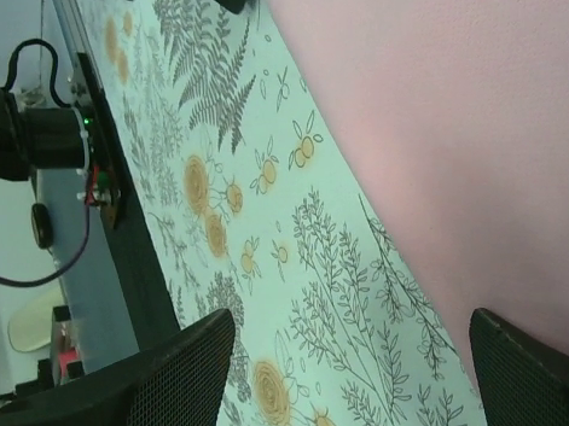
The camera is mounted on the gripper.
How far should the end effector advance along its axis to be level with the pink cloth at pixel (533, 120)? 23 mm
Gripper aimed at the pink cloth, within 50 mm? nope
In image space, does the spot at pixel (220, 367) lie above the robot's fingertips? nope
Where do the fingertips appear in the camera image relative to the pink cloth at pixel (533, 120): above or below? below
